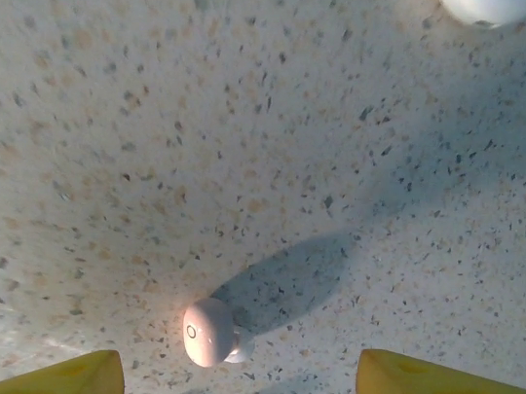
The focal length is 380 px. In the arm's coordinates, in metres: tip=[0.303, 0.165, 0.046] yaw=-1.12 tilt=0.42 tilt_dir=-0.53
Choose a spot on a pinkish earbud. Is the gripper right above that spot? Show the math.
Pinkish earbud: at (210, 332)
Where the gripper would land: (215, 332)
Error right in the picture ≈ -0.001 m
Error up in the picture ≈ 0.000 m
Picture right, in the arm's axes = (cos(yaw), sin(yaw)) = (cos(-1.12), sin(-1.12)) = (0.436, -0.900)
Picture up, in the arm's axes = (-sin(yaw), cos(yaw)) = (0.900, 0.436)
Move = error right · picture right + error up · picture up = -0.001 · (0.436, -0.900) + 0.000 · (0.900, 0.436) = (0.000, 0.001) m
New position = tip + move = (0.303, 0.165) + (0.000, 0.001) = (0.303, 0.166) m
Distance to move = √(0.000² + 0.001²) = 0.001 m
Lined up (within 0.02 m)? 0.001 < 0.02, so yes
